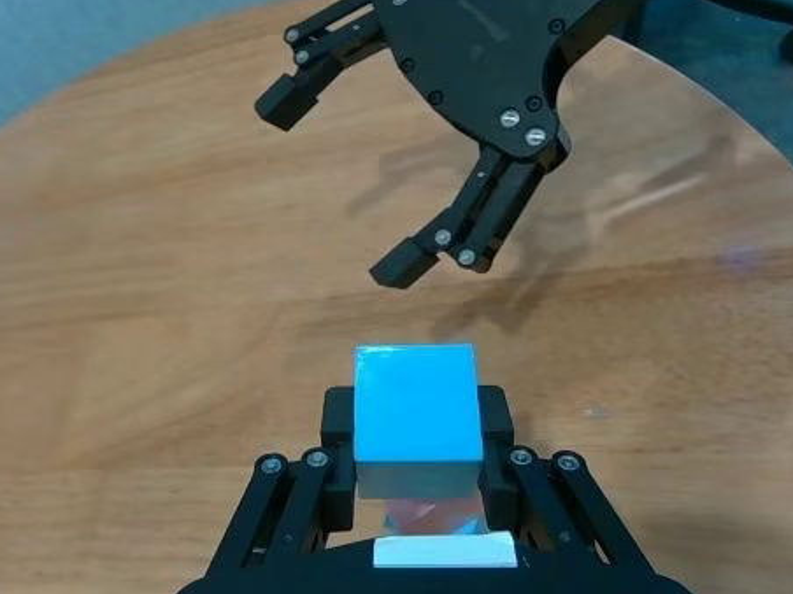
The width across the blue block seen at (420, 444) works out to 2.8 centimetres.
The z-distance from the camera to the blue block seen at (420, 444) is 14.9 centimetres.
